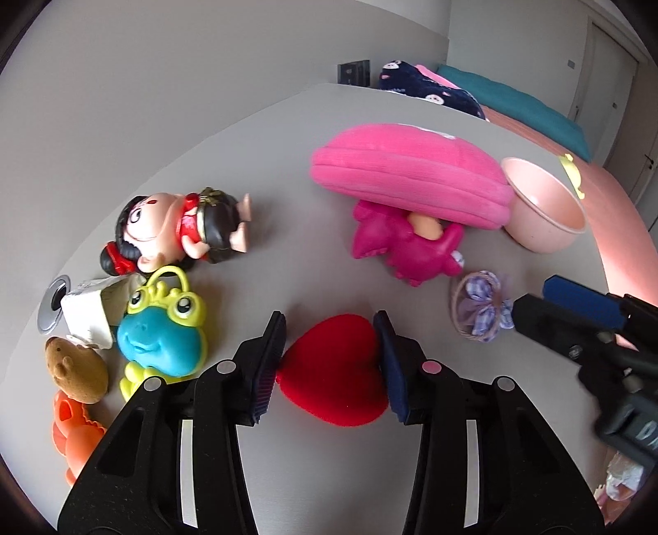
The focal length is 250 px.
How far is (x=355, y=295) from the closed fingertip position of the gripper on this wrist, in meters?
0.023

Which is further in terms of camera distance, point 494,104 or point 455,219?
point 494,104

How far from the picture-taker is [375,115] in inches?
12.06

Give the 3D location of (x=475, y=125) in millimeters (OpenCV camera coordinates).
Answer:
(234, -222, 315)

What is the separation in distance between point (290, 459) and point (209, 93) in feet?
1.177

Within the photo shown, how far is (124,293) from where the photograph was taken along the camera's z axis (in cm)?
11.2

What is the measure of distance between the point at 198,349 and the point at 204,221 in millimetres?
64

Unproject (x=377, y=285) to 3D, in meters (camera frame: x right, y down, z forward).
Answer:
(0.027, 0.013, 0.142)

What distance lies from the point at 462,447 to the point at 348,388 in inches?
1.93

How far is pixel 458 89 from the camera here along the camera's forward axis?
506 mm

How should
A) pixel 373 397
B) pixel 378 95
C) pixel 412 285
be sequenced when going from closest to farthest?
pixel 373 397
pixel 412 285
pixel 378 95

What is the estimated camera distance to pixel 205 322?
0.125m

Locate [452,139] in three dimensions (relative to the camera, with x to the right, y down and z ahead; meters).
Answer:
(0.067, -0.068, 0.115)

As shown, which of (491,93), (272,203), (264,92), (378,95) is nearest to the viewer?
(272,203)

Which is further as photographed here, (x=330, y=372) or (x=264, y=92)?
(x=264, y=92)

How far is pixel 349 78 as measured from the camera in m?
0.484

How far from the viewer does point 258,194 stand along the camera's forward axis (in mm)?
194

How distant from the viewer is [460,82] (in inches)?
50.83

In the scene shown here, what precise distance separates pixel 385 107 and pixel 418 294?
32.5 centimetres

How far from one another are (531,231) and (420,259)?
9.9cm

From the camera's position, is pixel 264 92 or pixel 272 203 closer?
pixel 272 203

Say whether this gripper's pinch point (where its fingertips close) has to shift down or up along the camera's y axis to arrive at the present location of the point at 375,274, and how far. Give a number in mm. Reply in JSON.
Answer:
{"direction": "up", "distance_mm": 28}

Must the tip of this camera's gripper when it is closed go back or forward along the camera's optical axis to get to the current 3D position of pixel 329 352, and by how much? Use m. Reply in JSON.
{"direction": "back", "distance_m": 0.038}

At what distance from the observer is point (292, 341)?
121 mm

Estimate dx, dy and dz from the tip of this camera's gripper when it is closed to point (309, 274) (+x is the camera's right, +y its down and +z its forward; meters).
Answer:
(-0.012, -0.029, 0.016)

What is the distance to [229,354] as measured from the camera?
0.381 ft

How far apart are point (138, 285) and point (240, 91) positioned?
0.299m
